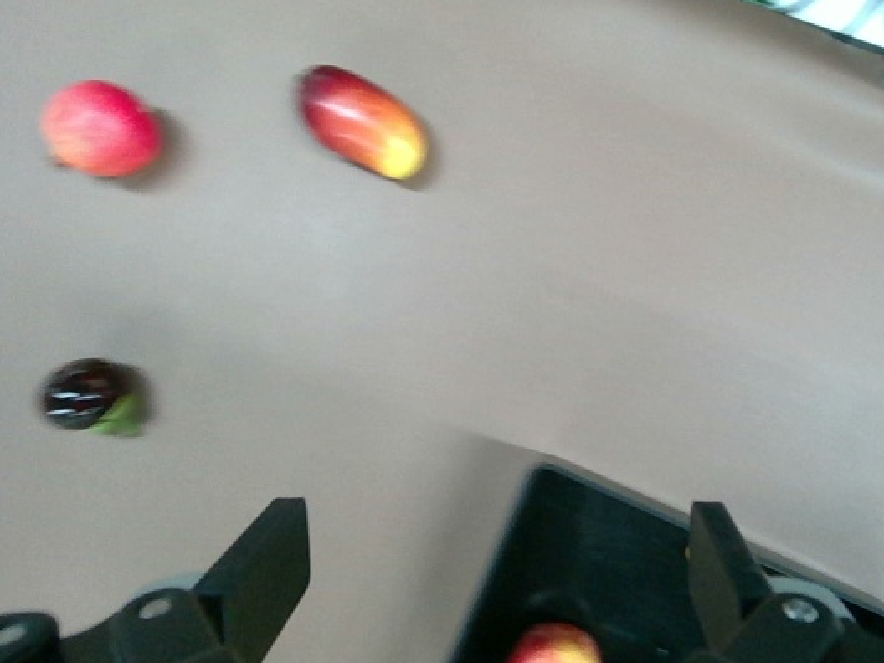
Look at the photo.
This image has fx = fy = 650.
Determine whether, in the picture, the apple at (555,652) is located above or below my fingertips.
below

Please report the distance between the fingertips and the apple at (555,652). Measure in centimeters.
roughly 36.6 cm

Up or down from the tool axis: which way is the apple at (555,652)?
down

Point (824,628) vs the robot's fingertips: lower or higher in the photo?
lower

